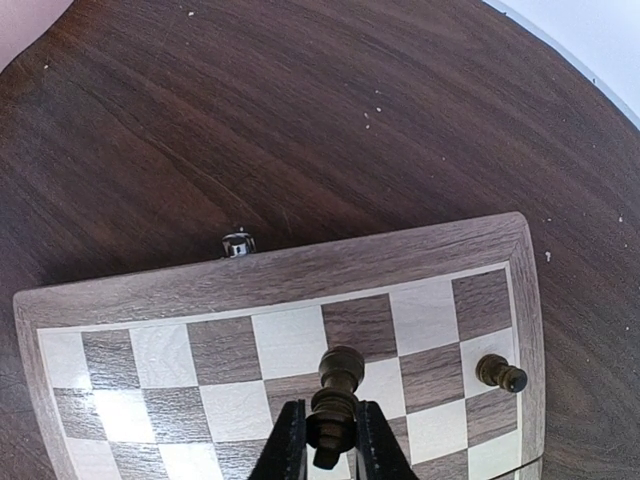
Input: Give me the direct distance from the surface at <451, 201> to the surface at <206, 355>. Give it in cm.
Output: Somewhere around 14.8 cm.
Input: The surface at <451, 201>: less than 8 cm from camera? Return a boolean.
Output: false
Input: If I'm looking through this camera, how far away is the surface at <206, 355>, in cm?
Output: Roughly 13.9 cm from the viewpoint.
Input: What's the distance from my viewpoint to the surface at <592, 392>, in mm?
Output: It's roughly 173 mm from the lens.
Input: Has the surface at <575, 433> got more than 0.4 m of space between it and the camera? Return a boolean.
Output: false
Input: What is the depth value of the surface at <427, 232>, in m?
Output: About 0.151 m.
